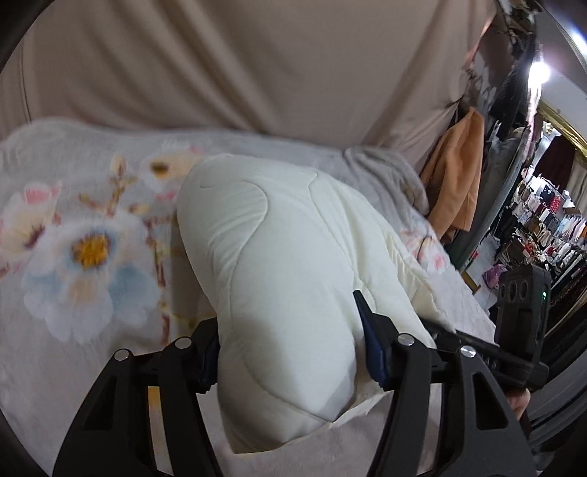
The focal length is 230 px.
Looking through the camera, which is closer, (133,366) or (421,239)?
(133,366)

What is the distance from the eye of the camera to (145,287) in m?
0.22

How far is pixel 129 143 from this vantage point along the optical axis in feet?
1.17

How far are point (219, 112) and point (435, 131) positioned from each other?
2.373ft

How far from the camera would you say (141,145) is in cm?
36.8

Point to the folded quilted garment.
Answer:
(293,257)

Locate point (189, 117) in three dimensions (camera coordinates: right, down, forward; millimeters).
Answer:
(-228, -271, 412)

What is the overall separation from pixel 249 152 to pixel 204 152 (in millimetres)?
102

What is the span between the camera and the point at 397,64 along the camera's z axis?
43.3 centimetres

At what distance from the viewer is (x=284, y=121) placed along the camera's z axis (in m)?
0.52

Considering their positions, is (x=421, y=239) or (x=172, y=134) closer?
(x=172, y=134)

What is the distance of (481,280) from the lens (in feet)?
7.76

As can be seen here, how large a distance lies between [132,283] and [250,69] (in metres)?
0.44

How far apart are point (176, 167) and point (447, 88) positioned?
86.9 cm

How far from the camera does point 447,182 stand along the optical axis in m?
0.64

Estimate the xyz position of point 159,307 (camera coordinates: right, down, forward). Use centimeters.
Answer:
(-15.1, 7.6, 21.5)

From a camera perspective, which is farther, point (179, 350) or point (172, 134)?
point (172, 134)

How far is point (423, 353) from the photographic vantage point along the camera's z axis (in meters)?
0.06
